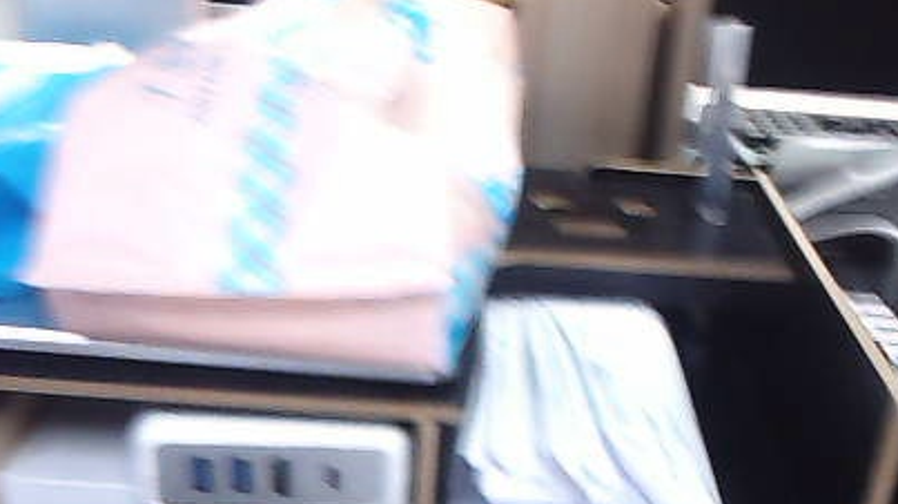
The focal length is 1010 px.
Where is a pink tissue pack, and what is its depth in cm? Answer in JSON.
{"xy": [290, 186], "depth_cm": 26.5}
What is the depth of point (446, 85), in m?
0.332
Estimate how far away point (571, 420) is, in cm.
28.4
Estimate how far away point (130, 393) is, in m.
0.288
